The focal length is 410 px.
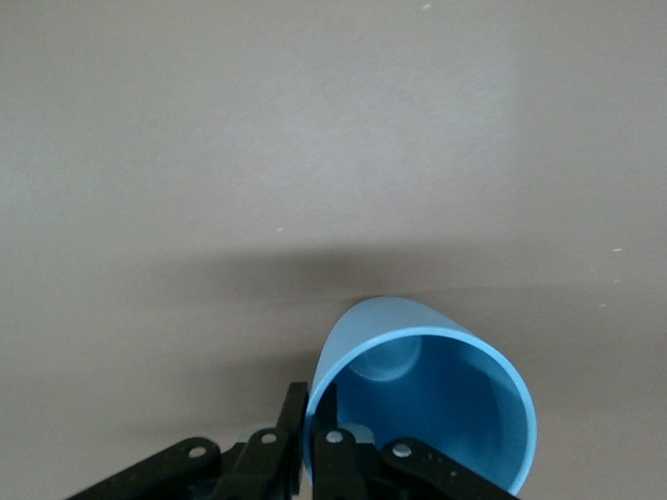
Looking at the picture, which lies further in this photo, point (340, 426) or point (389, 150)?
point (389, 150)

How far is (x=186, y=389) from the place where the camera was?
0.240 m

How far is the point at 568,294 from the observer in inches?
8.99

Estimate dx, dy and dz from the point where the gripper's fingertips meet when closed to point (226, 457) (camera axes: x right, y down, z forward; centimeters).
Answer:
(-2.2, -0.3, -4.8)

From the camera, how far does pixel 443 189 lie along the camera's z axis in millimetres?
220

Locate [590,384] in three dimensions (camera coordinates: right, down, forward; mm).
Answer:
(150, 77, 237)

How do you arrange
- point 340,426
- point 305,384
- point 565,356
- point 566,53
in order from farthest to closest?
1. point 565,356
2. point 566,53
3. point 305,384
4. point 340,426

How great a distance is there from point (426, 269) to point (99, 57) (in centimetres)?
20.9

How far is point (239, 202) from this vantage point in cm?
22.2

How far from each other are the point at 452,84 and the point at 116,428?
0.915 ft

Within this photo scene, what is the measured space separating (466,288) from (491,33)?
5.32 inches

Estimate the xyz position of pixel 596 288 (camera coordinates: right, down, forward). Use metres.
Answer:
(0.148, 0.019, 0.227)

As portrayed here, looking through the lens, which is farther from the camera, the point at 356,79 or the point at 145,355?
the point at 145,355

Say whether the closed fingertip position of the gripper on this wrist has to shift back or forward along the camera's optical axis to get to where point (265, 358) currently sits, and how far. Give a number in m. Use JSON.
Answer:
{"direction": "forward", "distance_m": 0.072}

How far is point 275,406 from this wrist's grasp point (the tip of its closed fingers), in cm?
8.7

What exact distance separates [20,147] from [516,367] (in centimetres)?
30.6

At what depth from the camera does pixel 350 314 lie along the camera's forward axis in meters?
0.209

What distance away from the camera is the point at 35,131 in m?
0.218

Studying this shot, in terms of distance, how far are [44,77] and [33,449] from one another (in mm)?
220

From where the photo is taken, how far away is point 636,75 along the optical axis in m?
0.209

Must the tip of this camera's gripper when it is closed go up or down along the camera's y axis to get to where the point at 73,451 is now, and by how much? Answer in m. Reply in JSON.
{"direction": "down", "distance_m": 0.060}

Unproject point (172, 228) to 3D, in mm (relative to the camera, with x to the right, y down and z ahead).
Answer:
(-92, -14, 225)

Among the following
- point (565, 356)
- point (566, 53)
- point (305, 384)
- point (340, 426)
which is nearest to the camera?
point (340, 426)

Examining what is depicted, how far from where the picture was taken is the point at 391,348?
0.232 metres

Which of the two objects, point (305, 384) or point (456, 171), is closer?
point (305, 384)

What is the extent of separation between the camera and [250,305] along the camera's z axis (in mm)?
231

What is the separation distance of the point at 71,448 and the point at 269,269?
0.169m
